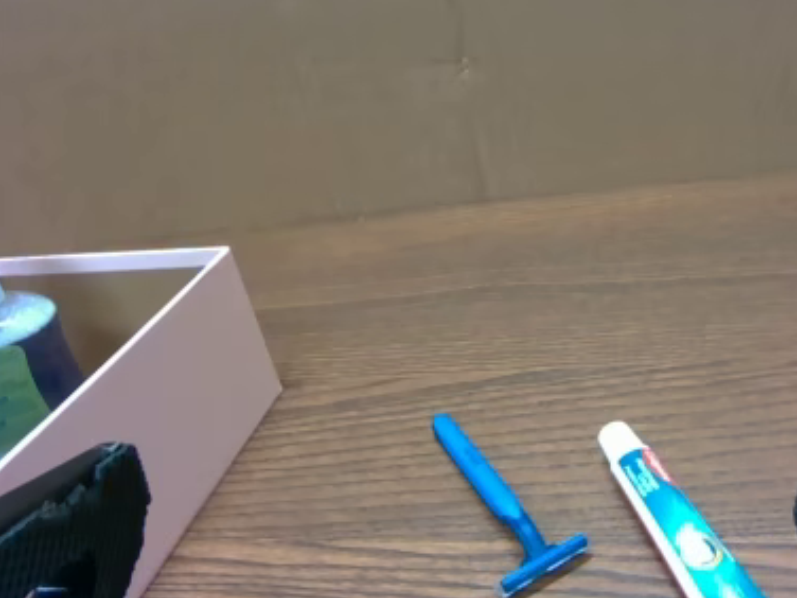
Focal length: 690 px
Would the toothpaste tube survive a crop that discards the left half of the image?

yes

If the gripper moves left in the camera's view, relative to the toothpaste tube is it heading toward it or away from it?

away from it

